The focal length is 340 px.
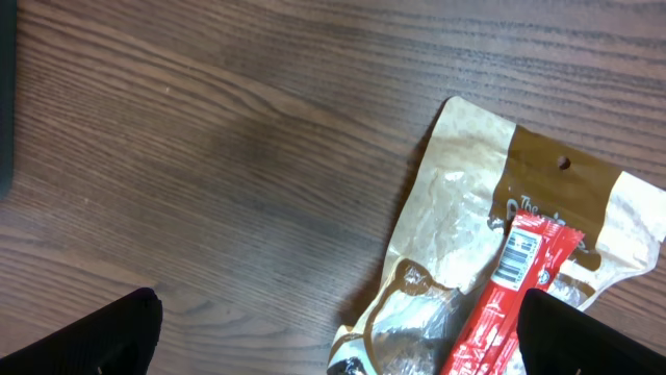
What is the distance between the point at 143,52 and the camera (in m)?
0.206

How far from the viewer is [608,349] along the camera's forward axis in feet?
0.216

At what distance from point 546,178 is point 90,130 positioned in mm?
289

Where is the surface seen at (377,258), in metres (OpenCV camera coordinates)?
(0.029, 0.047, 0.228)

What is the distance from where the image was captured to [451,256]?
0.643 feet

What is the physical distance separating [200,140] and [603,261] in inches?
9.99

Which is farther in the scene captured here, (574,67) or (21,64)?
(21,64)

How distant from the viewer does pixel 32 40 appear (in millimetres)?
209

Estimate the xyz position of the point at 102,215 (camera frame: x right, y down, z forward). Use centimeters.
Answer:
(-16.4, 1.9, 23.8)

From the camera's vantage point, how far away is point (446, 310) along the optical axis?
208mm

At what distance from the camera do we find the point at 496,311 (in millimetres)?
187

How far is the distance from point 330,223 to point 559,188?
0.139 meters

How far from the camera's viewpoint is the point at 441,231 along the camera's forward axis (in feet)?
0.648

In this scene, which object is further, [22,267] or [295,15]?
[22,267]

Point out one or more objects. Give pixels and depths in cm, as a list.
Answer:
- red stick [510,303]: 18.4 cm

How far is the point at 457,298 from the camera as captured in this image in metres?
0.205

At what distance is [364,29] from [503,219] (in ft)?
0.433

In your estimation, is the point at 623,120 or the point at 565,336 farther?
the point at 623,120
